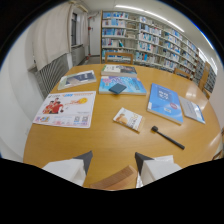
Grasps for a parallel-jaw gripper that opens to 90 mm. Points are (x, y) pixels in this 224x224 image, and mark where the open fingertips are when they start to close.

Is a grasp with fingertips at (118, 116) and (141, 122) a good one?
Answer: No

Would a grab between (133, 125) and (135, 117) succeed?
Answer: No

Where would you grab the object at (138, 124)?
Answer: [[125, 128], [134, 112]]

